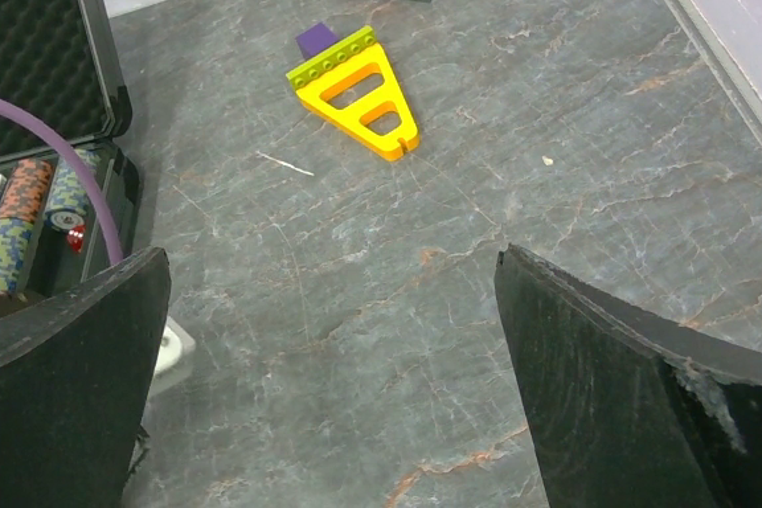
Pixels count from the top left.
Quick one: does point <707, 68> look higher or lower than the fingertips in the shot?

higher

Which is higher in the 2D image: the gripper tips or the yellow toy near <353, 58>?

the yellow toy near <353, 58>

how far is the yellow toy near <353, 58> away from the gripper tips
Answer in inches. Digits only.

17.2

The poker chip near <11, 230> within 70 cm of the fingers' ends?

yes

